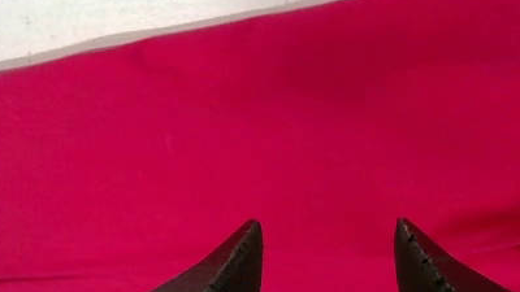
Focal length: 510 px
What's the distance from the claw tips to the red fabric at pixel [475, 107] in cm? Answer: Straight-line range from the fingertips to the red fabric: 9.3cm.
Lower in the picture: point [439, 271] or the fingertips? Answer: In the picture, point [439, 271] appears lower than the fingertips.
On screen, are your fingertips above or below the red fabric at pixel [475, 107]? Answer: The fingertips appear below the red fabric at pixel [475, 107] in the 2D image.
